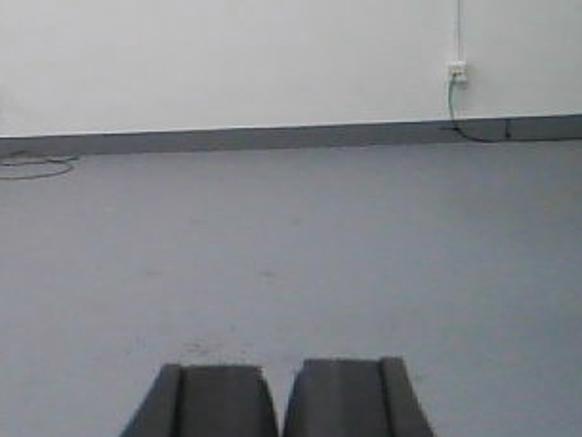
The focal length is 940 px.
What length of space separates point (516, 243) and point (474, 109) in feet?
3.64

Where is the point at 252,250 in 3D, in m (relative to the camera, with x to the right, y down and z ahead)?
(-0.112, 0.095, 2.752)

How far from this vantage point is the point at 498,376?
78.39 inches

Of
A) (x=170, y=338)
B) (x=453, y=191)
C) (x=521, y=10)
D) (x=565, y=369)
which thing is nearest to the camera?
(x=565, y=369)

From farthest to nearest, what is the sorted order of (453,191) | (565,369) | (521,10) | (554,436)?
(521,10)
(453,191)
(565,369)
(554,436)

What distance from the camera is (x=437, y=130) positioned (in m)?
3.70

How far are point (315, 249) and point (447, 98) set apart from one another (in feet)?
3.95

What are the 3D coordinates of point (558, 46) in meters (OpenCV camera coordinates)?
(1.005, -0.648, 3.552)

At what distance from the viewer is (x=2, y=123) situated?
3766mm

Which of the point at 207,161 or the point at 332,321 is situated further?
the point at 207,161

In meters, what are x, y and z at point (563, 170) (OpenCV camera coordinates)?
(0.945, -0.166, 3.280)

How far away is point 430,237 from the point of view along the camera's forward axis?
276.8 centimetres

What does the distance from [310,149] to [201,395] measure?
3598 millimetres

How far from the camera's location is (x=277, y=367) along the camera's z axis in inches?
81.69

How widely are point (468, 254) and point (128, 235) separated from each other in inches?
41.14

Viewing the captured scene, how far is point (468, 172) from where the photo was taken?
130.91 inches

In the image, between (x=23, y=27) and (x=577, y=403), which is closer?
(x=577, y=403)

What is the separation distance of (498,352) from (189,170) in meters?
1.75

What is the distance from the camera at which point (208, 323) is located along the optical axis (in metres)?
2.31

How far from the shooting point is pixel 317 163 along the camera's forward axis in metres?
3.54

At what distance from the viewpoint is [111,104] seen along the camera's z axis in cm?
372.7

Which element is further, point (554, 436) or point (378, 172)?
point (378, 172)

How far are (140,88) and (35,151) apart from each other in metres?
0.51
